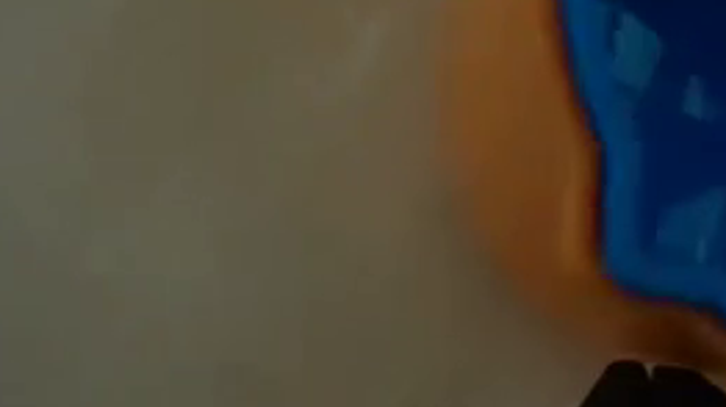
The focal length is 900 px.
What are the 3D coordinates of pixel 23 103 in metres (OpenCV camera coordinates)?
(-0.040, -0.012, 0.122)

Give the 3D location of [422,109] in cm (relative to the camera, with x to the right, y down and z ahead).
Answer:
(0.9, -1.3, 13.0)

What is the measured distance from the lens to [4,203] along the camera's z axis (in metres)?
0.12

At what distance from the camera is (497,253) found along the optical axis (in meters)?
0.13

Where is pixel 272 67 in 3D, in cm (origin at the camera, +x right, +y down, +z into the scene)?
(-1.1, -1.8, 12.8)

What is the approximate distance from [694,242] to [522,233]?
0.082 feet

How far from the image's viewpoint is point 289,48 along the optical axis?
129 mm

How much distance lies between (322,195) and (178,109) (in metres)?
0.02

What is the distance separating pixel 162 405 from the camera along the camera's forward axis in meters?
0.12

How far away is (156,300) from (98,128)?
0.02 m

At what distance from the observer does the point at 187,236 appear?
0.12 meters

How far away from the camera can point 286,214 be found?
4.90 inches

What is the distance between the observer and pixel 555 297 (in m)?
0.13

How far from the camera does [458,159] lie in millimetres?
130

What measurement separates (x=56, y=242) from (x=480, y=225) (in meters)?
0.05

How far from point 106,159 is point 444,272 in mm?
45

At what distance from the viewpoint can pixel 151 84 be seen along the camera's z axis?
0.409 feet

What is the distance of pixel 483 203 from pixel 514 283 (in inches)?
0.49
